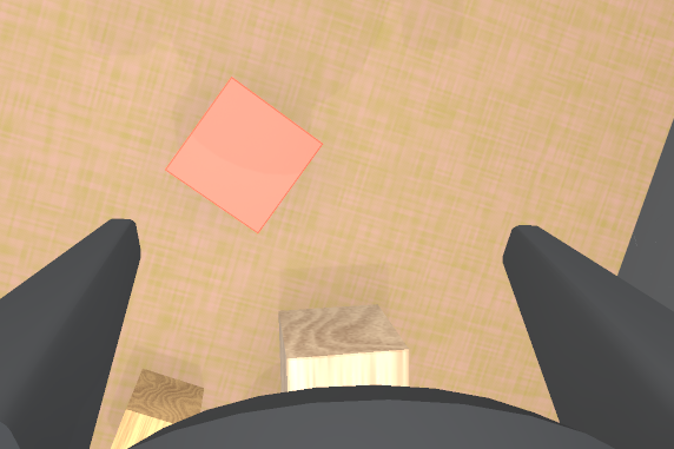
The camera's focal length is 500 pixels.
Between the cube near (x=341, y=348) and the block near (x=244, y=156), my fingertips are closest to the block.
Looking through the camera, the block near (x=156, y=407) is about 243mm away.
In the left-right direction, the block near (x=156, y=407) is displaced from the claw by 75mm left.
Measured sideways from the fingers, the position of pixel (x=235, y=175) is 33mm left.
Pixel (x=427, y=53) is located 174mm from the end effector's fingertips.
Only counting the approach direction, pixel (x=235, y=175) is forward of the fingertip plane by 83mm.
